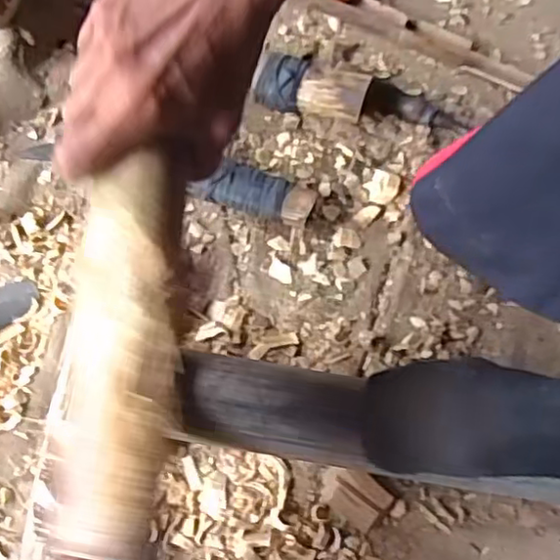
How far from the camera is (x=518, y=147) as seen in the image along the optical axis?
296 millimetres

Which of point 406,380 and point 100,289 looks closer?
point 100,289

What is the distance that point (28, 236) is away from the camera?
595 mm

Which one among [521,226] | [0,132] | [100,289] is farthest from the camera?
[0,132]

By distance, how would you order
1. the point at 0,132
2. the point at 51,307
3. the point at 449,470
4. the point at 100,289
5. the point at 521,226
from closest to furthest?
1. the point at 521,226
2. the point at 100,289
3. the point at 449,470
4. the point at 51,307
5. the point at 0,132

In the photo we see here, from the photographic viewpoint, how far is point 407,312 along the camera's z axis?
24.87 inches

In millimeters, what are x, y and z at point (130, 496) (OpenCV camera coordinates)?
(-80, 117, 321)

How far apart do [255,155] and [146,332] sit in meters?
0.361

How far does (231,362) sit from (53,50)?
41.7 cm

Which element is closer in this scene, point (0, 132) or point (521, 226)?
point (521, 226)

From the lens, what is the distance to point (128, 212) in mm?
358

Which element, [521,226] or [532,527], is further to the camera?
[532,527]

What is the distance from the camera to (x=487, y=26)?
762 millimetres

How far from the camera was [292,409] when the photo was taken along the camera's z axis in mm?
479

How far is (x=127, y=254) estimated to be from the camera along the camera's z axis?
355mm

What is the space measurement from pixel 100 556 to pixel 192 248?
14.15 inches

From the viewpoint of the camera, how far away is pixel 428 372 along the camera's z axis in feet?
1.652

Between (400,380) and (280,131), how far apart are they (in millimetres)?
303

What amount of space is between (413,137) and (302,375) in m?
0.308

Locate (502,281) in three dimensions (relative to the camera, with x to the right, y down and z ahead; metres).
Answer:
(0.106, 0.004, 0.341)

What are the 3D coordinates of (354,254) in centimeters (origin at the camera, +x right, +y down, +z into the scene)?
(6.6, -2.0, 64.4)

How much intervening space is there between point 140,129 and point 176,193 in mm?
45

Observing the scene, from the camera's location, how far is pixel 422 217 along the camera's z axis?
1.131 ft
